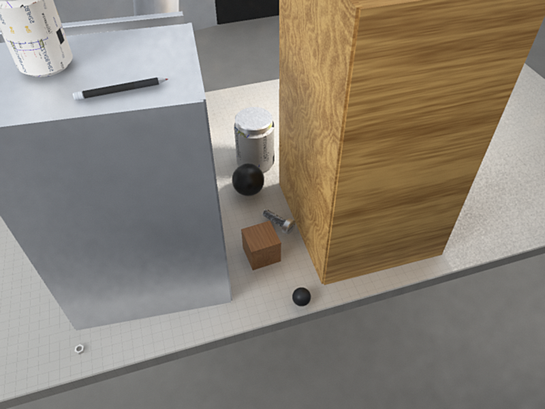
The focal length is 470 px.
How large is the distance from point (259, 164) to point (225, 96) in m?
0.307

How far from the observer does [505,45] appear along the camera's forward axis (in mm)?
556

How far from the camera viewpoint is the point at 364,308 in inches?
67.38

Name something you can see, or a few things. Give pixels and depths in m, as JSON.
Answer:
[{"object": "ball", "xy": [301, 296], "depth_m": 0.787}, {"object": "bolt", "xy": [281, 221], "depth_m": 0.910}, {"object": "block", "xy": [261, 245], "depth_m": 0.828}]

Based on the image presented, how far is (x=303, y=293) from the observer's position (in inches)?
31.06

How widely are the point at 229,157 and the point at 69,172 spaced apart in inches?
21.47

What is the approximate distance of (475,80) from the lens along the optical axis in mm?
583

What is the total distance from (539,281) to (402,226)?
130.8 centimetres

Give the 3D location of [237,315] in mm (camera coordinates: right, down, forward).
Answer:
(-59, 187, 797)

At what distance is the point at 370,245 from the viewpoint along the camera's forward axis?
786 mm

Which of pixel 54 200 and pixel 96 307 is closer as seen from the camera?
pixel 54 200

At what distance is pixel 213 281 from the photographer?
0.759 m

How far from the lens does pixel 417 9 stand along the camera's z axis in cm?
48.7

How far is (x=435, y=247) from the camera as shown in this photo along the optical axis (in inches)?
33.59

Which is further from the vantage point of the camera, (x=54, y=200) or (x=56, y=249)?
(x=56, y=249)

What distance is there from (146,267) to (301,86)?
0.352 metres

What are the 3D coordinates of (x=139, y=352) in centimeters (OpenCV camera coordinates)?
(-21.1, 23.6, 75.4)

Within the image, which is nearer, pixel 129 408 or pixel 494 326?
pixel 129 408
